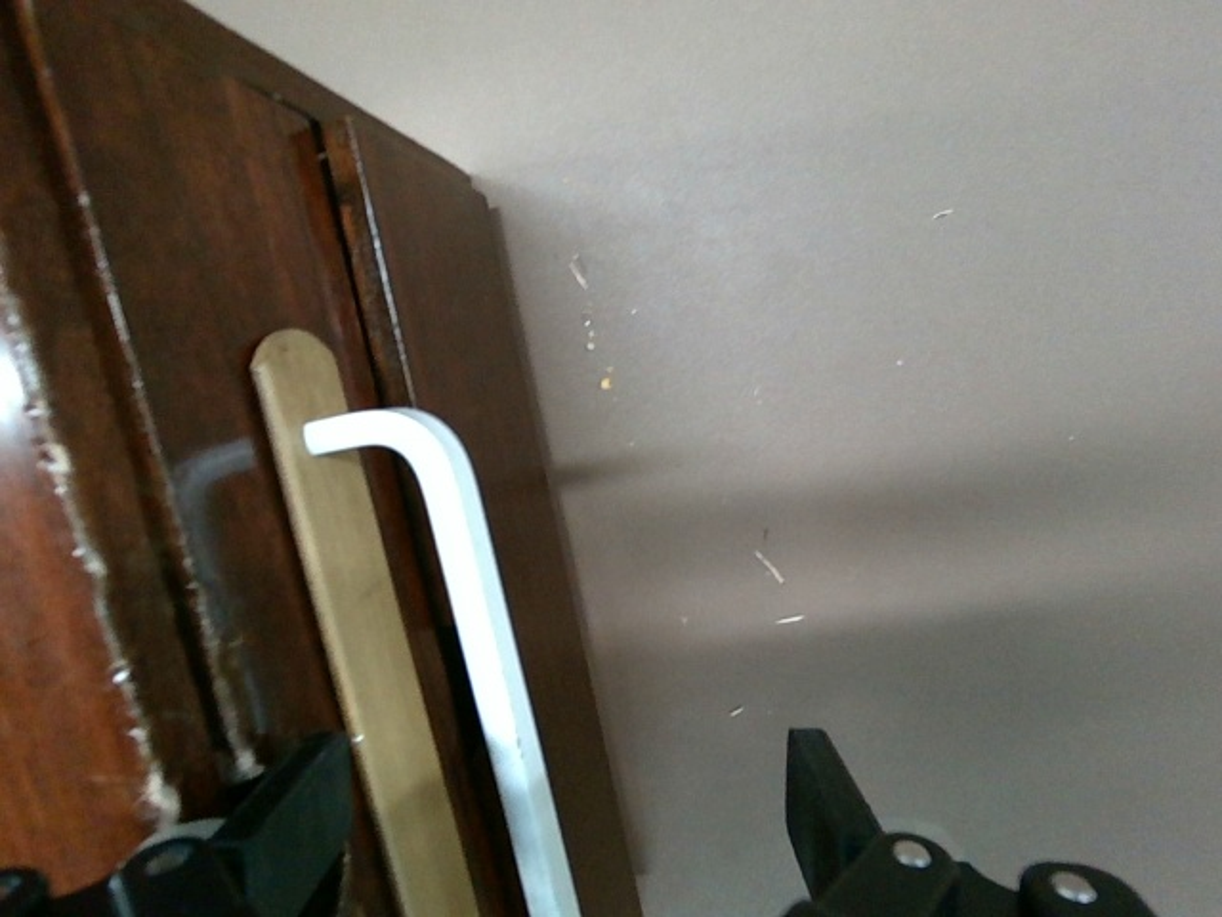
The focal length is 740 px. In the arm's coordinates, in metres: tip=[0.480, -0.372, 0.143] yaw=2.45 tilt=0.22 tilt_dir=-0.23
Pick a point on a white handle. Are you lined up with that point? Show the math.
White handle: at (468, 633)
Spot straight below the gripper: (662, 548)
Offset right in the image: about -0.021 m
Offset up in the image: about 0.027 m (measured in the arm's xy plane; from this camera angle, the point appears below the landing spot)
Image right, in the arm's axes = (cos(yaw), sin(yaw)) = (cos(2.45), sin(2.45)) = (-0.770, 0.638)
Image up, in the arm's axes = (-sin(yaw), cos(yaw)) = (-0.638, -0.770)
Move = offset right * image right + offset up * image up = -0.021 * (-0.770, 0.638) + 0.027 * (-0.638, -0.770) = (-0.001, -0.034) m
Target = tip + move = (0.480, -0.372) + (-0.001, -0.034) = (0.479, -0.406) m
Distance to move = sqrt((-0.001)^2 + (-0.034)^2) = 0.034 m
Lined up (within 0.02 m)? 0.034 >= 0.02, so no
